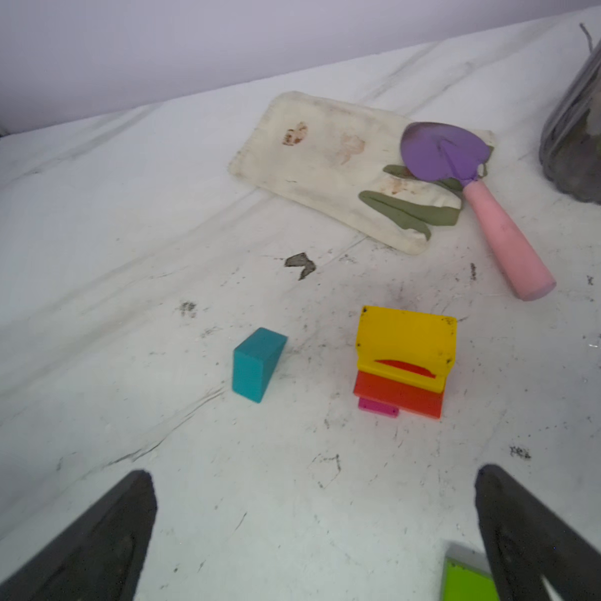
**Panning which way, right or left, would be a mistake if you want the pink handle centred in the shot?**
left

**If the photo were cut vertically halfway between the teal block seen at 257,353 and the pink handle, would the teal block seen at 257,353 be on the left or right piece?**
left

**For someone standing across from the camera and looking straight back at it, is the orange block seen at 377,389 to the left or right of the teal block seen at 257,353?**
left

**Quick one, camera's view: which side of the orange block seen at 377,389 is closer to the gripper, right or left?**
left

